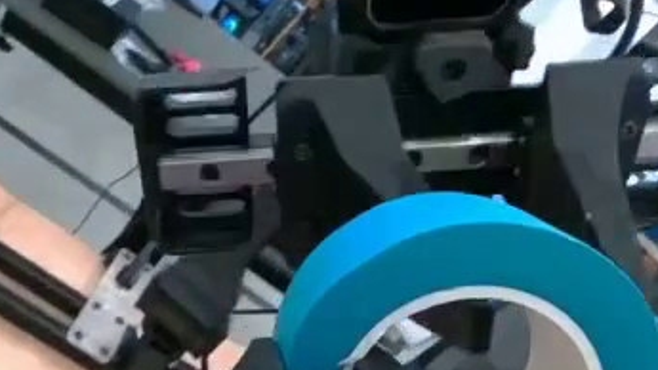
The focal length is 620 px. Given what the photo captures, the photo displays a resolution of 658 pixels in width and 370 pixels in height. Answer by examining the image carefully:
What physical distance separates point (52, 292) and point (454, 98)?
563 millimetres

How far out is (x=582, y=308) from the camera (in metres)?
0.096

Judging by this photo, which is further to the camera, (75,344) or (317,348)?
(75,344)

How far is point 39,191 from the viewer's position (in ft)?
7.447

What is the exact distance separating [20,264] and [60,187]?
1.909m

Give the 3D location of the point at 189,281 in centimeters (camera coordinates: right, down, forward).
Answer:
(-13.4, 9.2, 57.5)

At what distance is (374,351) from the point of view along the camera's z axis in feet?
0.322

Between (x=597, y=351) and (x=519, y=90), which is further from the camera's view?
(x=519, y=90)

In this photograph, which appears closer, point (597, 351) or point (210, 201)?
point (597, 351)

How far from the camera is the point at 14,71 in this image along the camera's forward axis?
9.281ft

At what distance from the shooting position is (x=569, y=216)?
6.06 inches

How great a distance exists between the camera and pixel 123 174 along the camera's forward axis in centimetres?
275.1

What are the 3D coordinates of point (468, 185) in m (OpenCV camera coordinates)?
(0.043, 0.001, 0.203)

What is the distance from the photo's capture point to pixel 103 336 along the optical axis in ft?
1.994

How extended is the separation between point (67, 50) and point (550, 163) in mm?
846

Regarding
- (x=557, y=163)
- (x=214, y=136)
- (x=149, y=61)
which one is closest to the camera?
(x=557, y=163)

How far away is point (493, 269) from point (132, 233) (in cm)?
75.1

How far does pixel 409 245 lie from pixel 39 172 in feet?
8.414

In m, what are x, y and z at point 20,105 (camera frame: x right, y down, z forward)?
(-1.373, -0.355, 2.644)

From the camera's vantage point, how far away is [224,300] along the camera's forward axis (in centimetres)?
57.8

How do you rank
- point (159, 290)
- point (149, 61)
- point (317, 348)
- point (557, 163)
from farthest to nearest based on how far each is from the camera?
1. point (149, 61)
2. point (159, 290)
3. point (557, 163)
4. point (317, 348)

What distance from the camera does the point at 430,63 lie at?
0.639ft
